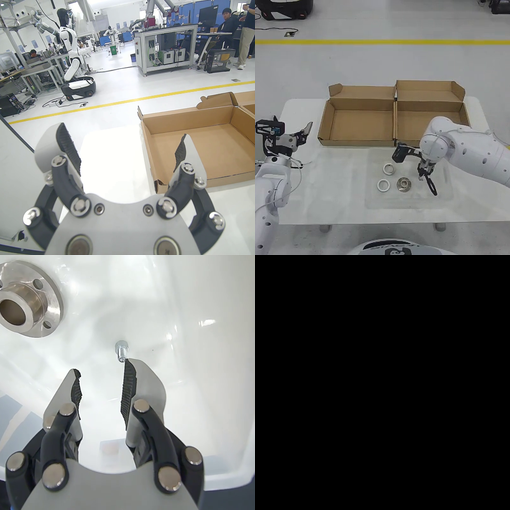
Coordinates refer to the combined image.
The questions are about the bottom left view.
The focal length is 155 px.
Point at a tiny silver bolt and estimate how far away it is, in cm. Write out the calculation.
Position in the image: (121, 350)
Opposite edges: (121, 340), (121, 362)
Size in the image = 362 - 340 = 22 px
Actual size: about 2.0 cm
Distance from the camera = focal length * actual size / size in the image = 155 * 2.0 / 22 = 14.1 cm
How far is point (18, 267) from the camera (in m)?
0.099
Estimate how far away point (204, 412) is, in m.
0.203
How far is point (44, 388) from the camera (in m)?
0.196
